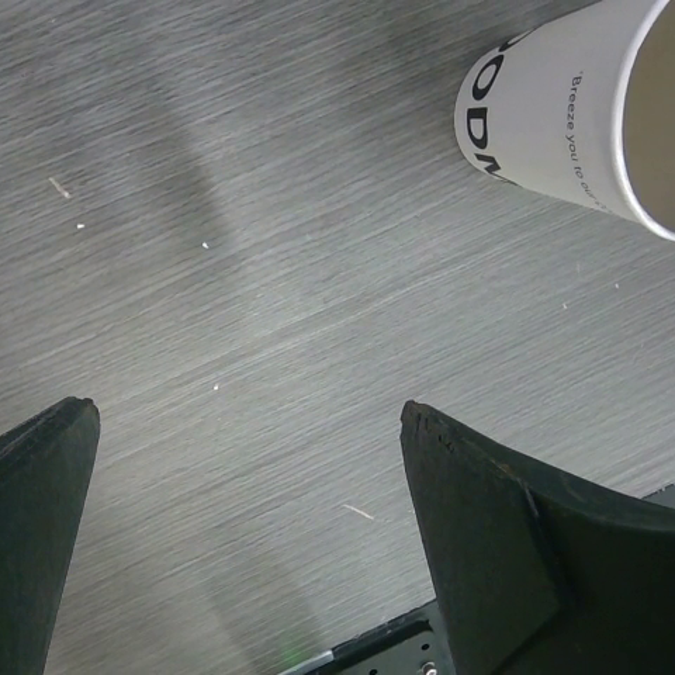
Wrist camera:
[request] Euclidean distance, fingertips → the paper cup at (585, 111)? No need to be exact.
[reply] 14 centimetres
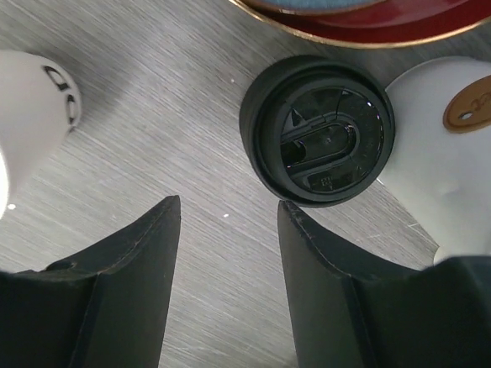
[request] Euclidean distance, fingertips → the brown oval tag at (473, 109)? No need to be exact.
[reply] 13 centimetres
